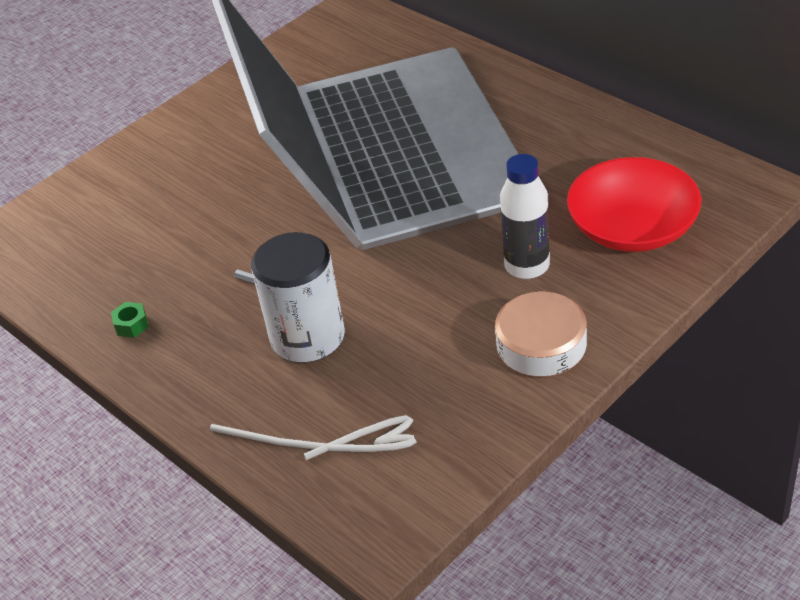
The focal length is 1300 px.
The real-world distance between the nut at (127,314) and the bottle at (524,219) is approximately 0.4 metres.
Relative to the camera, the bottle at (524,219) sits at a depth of 1.3 metres.
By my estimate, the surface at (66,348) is 1.3 metres from the camera.
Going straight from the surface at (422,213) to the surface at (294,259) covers 0.2 metres.
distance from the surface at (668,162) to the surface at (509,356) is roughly 0.3 metres
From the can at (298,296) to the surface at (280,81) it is 0.4 metres.
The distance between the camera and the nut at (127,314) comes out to 1.3 metres.
